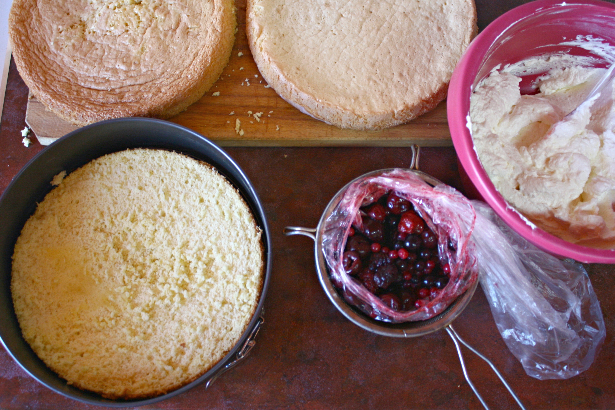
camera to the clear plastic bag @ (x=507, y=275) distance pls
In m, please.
Somewhere near 0.452 meters.
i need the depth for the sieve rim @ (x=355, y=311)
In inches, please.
Approximately 17.6 inches.
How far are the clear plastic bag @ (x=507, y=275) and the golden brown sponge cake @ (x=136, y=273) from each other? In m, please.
Roughly 0.365 meters.
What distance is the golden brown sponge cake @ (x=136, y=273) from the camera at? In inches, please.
The golden brown sponge cake @ (x=136, y=273) sits about 17.4 inches away.
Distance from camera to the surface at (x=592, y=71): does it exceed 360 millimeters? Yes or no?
Yes
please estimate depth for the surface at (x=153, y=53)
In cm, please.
I'd say 46.2 centimeters.
